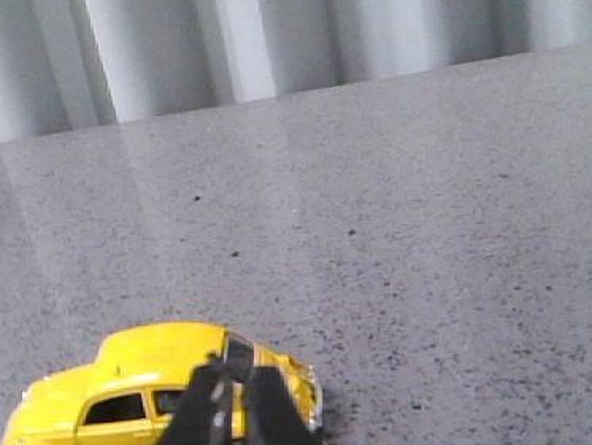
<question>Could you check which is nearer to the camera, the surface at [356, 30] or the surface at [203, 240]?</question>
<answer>surface at [203, 240]</answer>
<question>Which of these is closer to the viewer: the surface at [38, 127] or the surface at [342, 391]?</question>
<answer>surface at [342, 391]</answer>
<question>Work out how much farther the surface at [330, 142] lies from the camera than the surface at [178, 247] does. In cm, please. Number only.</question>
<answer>11.0</answer>
